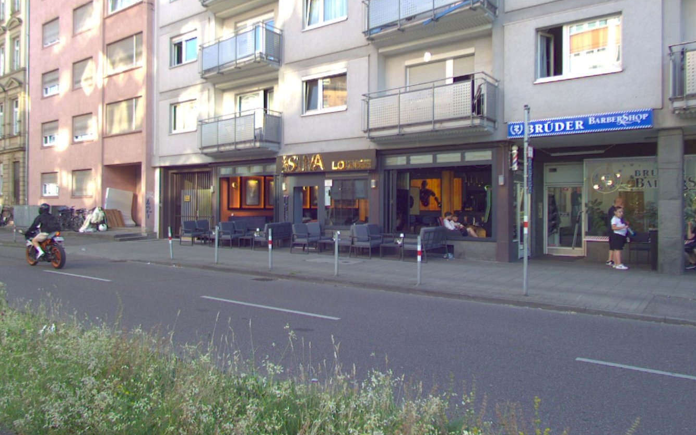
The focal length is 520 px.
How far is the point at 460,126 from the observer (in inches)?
526

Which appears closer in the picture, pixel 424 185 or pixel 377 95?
pixel 377 95

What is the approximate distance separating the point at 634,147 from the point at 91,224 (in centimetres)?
2157

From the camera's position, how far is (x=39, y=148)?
29.0 metres

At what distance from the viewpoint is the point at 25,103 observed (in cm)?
2993

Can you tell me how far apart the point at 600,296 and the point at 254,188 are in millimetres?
15192

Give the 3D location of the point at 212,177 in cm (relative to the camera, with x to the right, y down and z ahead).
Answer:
(-655, -186, 2451)

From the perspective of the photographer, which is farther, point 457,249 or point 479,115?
point 457,249

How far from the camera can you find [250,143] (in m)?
17.5

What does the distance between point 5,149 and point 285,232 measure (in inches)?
957

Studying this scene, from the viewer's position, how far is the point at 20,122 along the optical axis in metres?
29.9

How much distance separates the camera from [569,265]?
44.8ft

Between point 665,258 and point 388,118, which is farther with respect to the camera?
point 388,118

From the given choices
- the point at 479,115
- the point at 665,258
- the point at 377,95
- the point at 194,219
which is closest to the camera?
the point at 665,258

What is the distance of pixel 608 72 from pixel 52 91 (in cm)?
2889

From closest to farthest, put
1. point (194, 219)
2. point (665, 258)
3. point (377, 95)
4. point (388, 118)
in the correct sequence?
point (665, 258), point (388, 118), point (377, 95), point (194, 219)

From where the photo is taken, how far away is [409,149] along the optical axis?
50.4 ft

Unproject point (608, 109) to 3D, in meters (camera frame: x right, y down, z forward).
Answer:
(5.85, -2.39, 12.39)

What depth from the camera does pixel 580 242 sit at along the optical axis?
16900mm

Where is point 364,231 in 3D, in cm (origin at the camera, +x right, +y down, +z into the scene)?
(44, 39, 1520)

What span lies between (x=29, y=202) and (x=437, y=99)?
26.9 metres

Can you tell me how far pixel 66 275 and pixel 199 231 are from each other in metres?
8.15

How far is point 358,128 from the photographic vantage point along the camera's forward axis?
53.1 feet
